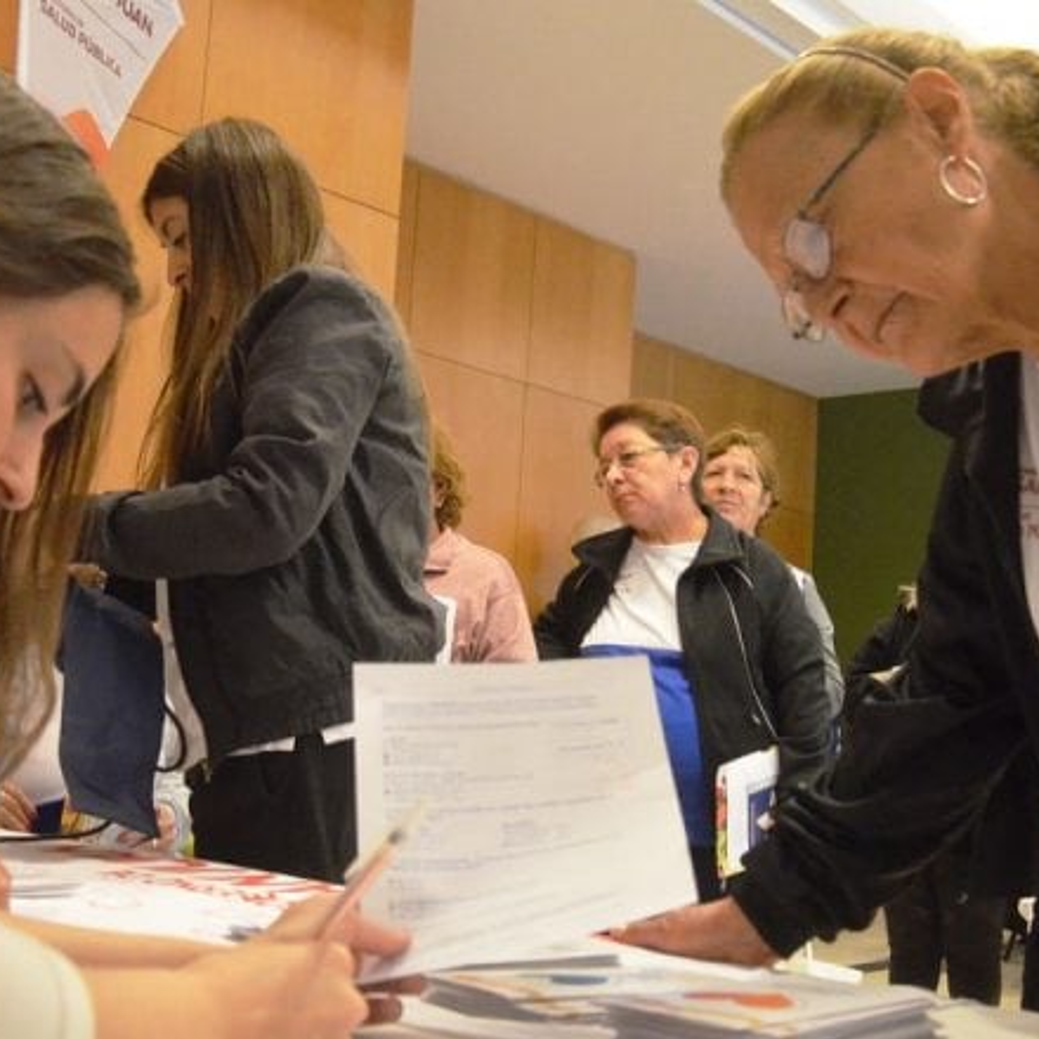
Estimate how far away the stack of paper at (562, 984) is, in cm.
91.3
